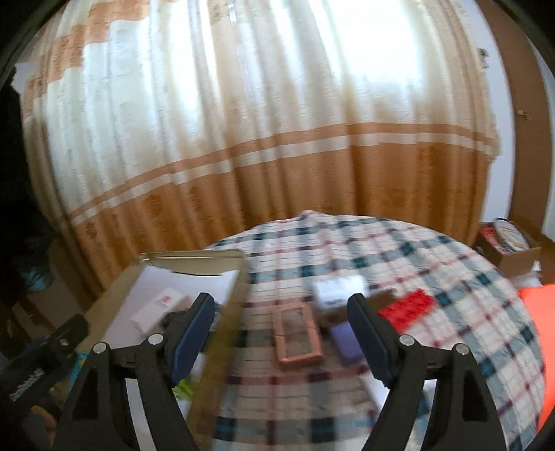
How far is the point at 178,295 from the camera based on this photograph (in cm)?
24.2

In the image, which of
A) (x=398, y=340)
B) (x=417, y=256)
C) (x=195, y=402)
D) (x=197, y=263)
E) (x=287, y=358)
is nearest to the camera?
(x=398, y=340)

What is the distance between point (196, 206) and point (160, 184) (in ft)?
0.612

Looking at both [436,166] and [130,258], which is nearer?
[436,166]

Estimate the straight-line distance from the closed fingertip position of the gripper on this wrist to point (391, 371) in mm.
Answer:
82

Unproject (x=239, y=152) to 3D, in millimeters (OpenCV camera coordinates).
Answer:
(-108, -235, 538)

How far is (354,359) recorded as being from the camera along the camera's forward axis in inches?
6.29

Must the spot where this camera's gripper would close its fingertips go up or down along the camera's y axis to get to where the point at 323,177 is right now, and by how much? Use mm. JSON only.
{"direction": "up", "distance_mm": 201}

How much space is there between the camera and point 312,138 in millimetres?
502

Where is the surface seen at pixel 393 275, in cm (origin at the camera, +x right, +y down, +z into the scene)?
(15.3, 4.9, 25.4)

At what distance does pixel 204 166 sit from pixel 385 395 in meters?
0.660

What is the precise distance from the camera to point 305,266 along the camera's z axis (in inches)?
12.23

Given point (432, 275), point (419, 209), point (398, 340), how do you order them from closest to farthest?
point (398, 340), point (432, 275), point (419, 209)

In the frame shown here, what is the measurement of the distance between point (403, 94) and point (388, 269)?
56.0 centimetres

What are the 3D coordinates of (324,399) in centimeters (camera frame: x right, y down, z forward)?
(3.8, 13.7, 14.1)

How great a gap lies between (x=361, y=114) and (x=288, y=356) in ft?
1.846

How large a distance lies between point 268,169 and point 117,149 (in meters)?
0.505

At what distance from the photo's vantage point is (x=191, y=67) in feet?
1.356

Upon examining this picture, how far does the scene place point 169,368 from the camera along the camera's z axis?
60 millimetres

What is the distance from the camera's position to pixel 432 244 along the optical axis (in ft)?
0.900

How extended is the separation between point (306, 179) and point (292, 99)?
0.221 meters

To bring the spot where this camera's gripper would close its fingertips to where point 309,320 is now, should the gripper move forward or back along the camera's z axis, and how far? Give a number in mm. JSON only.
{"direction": "forward", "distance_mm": 77}

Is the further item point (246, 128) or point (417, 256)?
point (246, 128)

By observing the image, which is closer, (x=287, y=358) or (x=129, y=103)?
(x=287, y=358)

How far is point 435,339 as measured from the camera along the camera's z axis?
0.156m

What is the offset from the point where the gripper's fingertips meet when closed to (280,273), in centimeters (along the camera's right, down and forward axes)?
(0.0, 1.3, 17.8)

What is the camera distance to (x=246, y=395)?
155 mm
